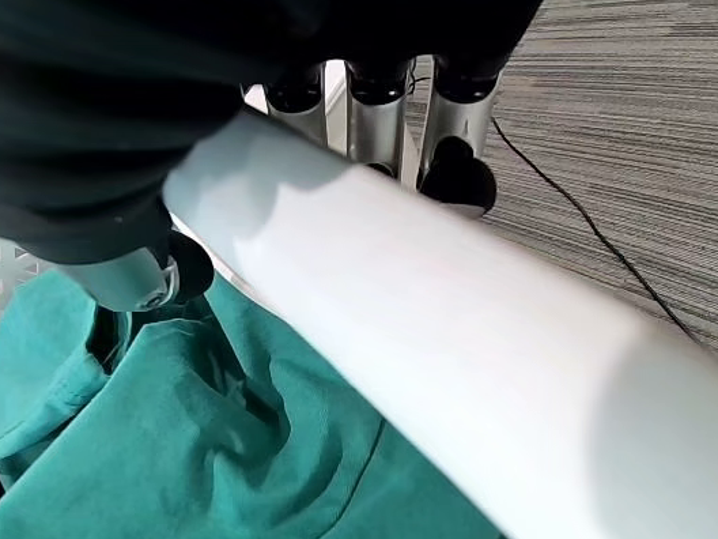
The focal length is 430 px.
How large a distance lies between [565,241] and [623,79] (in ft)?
1.041

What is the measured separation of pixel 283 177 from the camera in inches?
2.80

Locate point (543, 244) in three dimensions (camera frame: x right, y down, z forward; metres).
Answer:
(0.317, -0.042, 0.769)

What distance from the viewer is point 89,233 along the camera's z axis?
72mm

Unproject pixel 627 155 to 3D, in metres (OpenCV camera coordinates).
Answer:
(0.444, -0.187, 0.754)

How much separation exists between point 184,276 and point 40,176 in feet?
0.153

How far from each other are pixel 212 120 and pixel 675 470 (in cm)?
7.4

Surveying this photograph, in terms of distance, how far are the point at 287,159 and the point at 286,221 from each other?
0.038ft

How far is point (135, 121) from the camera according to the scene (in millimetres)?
57

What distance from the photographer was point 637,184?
28.72 inches

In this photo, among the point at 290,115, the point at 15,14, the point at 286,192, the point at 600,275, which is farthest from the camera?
the point at 600,275

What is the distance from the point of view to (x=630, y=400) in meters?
0.051

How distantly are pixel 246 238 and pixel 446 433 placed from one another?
0.043m

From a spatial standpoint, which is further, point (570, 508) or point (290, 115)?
point (290, 115)

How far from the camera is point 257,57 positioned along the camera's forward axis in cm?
6.4

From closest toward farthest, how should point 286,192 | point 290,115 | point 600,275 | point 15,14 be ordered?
point 15,14 < point 286,192 < point 290,115 < point 600,275

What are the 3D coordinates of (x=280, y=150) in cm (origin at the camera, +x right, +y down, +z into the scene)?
(-1.4, -2.0, 7.4)

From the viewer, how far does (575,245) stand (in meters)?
0.740

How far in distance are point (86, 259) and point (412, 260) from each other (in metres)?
0.061

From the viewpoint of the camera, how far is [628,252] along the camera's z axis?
0.697 metres

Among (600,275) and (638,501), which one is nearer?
(638,501)

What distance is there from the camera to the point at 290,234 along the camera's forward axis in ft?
0.222
